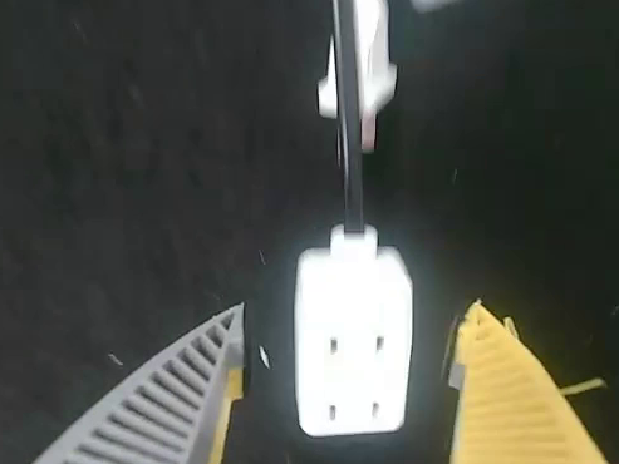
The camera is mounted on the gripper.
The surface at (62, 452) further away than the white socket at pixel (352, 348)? no
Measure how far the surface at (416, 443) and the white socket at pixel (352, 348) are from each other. About 76 mm apart.
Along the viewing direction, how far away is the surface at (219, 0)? Close to 157 mm.
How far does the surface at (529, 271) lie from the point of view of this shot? I'd say 177 mm.
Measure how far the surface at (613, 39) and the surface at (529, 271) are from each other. roughly 72 mm
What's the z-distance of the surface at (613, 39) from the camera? Maybe 169 mm.
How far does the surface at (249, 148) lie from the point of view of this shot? Its depth is about 163 mm.
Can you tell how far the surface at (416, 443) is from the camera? The depth is 181 mm.
